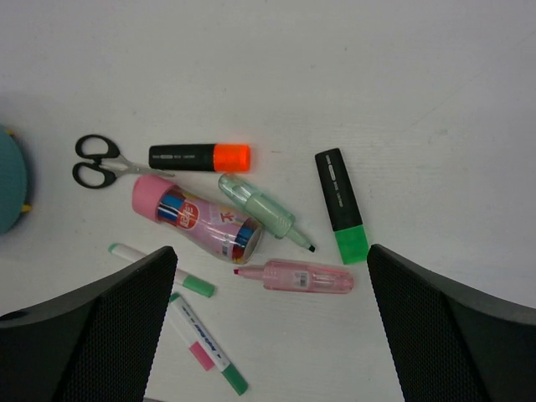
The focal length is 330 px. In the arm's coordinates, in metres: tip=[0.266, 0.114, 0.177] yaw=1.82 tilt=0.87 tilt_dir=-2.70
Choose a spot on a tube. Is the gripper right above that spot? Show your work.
Tube: pixel (197, 218)
Where the gripper would land: (312, 220)
Error right in the picture ≈ -0.098 m
Error up in the picture ≈ 0.003 m
Picture right, in the arm's axes = (cos(yaw), sin(yaw)) = (cos(1.82), sin(1.82)) = (-0.247, 0.969)
Picture up, in the arm's axes = (-sin(yaw), cos(yaw)) = (-0.969, -0.247)
Move = error right × picture right + error up × picture up = -0.098 × (-0.247, 0.969) + 0.003 × (-0.969, -0.247) = (0.021, -0.096) m
Target = tip + move = (0.266, 0.114) + (0.021, -0.096) = (0.287, 0.018) m
Length of the move = √(0.021² + (-0.096)²) = 0.098 m
Lined up (within 0.02 m)? 0.098 ≥ 0.02, so no
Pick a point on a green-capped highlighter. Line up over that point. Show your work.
Green-capped highlighter: pixel (340, 203)
Where the gripper would land: (312, 220)
Error right in the picture ≈ 0.027 m
Error up in the picture ≈ 0.017 m
Picture right, in the arm's axes = (cos(yaw), sin(yaw)) = (cos(1.82), sin(1.82)) = (-0.247, 0.969)
Picture up, in the arm's axes = (-sin(yaw), cos(yaw)) = (-0.969, -0.247)
Move = error right × picture right + error up × picture up = 0.027 × (-0.247, 0.969) + 0.017 × (-0.969, -0.247) = (-0.023, 0.022) m
Target = tip + move = (0.266, 0.114) + (-0.023, 0.022) = (0.243, 0.136) m
Length of the move = √((-0.023)² + 0.022²) = 0.032 m
Already lined up (within 0.02 m)? 0.032 ≥ 0.02, so no
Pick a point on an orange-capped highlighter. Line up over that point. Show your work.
Orange-capped highlighter: pixel (199, 157)
Where the gripper would land: (312, 220)
Error right in the picture ≈ -0.107 m
Error up in the picture ≈ 0.061 m
Picture right, in the arm's axes = (cos(yaw), sin(yaw)) = (cos(1.82), sin(1.82)) = (-0.247, 0.969)
Picture up, in the arm's axes = (-sin(yaw), cos(yaw)) = (-0.969, -0.247)
Move = error right × picture right + error up × picture up = -0.107 × (-0.247, 0.969) + 0.061 × (-0.969, -0.247) = (-0.033, -0.119) m
Target = tip + move = (0.266, 0.114) + (-0.033, -0.119) = (0.233, -0.005) m
Length of the move = √((-0.033)² + (-0.119)²) = 0.123 m
Already lined up (within 0.02 m)? 0.123 ≥ 0.02, so no
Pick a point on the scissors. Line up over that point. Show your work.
Scissors: pixel (95, 161)
Where the gripper would land: (312, 220)
Error right in the picture ≈ -0.233 m
Error up in the picture ≈ 0.060 m
Picture right, in the arm's axes = (cos(yaw), sin(yaw)) = (cos(1.82), sin(1.82)) = (-0.247, 0.969)
Picture up, in the arm's axes = (-sin(yaw), cos(yaw)) = (-0.969, -0.247)
Move = error right × picture right + error up × picture up = -0.233 × (-0.247, 0.969) + 0.060 × (-0.969, -0.247) = (-0.001, -0.241) m
Target = tip + move = (0.266, 0.114) + (-0.001, -0.241) = (0.265, -0.127) m
Length of the move = √((-0.001)² + (-0.241)²) = 0.241 m
Already lined up (within 0.02 m)? 0.241 ≥ 0.02, so no
